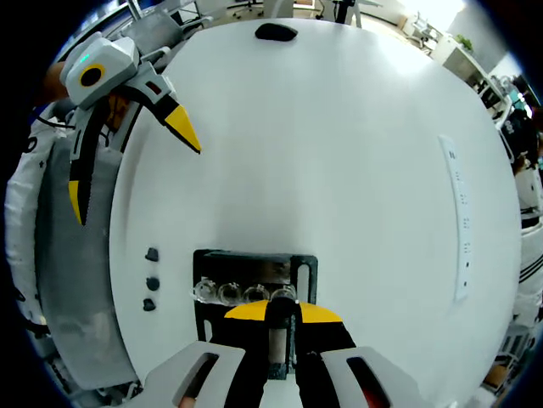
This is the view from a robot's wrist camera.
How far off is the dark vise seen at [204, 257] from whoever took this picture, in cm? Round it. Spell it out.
fifteen centimetres

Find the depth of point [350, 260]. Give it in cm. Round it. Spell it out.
nineteen centimetres

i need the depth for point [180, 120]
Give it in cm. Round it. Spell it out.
twelve centimetres

